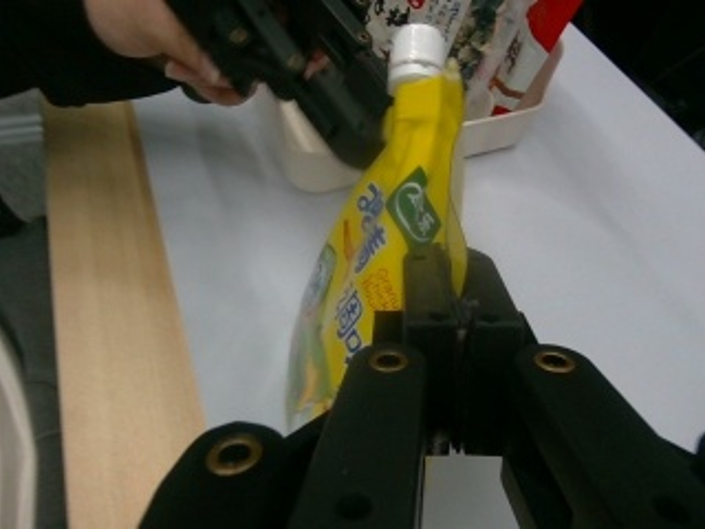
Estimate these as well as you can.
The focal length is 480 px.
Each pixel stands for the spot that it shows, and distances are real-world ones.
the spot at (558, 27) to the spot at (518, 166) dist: 12.7 cm
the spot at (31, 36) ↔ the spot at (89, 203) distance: 12.2 cm
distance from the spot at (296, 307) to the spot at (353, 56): 16.3 cm
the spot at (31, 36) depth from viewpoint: 27.8 cm
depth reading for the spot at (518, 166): 40.7 cm
